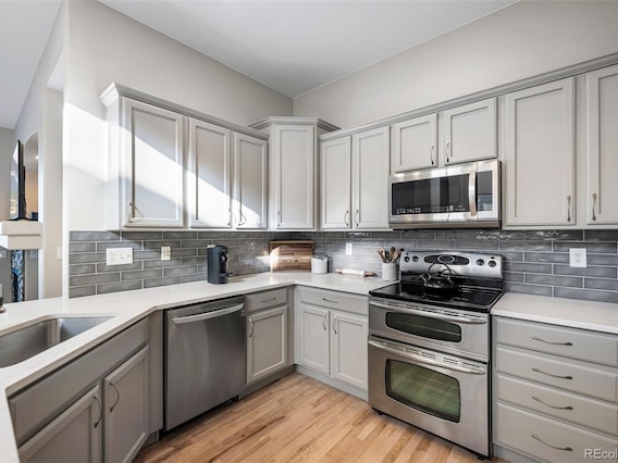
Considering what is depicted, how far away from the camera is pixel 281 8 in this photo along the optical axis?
231cm

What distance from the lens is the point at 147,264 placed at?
245cm

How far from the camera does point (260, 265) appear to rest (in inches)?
133

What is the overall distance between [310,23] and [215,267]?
2.14 m

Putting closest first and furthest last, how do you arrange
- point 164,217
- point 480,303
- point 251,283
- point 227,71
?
point 480,303
point 164,217
point 251,283
point 227,71

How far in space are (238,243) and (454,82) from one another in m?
2.46

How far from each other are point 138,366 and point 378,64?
10.6 ft

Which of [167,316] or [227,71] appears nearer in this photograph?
[167,316]

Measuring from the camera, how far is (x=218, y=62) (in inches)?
120

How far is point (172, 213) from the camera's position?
90.5 inches

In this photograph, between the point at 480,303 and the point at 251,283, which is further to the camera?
the point at 251,283

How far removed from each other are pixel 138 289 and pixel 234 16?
2254mm

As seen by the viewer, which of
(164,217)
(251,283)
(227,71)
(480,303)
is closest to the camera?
(480,303)

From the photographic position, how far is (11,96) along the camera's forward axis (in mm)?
3767

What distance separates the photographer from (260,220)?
2.99 metres

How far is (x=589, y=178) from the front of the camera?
180cm

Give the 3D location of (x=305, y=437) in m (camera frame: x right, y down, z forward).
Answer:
(-0.03, 1.35, 2.02)

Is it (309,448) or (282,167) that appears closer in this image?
(309,448)

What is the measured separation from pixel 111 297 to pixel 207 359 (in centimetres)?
78

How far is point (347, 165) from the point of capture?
2882 millimetres

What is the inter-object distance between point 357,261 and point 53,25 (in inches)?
130

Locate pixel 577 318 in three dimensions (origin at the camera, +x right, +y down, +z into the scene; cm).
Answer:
(139, 46, 161)

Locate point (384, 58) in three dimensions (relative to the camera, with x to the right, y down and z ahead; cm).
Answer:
(74, -169, 301)
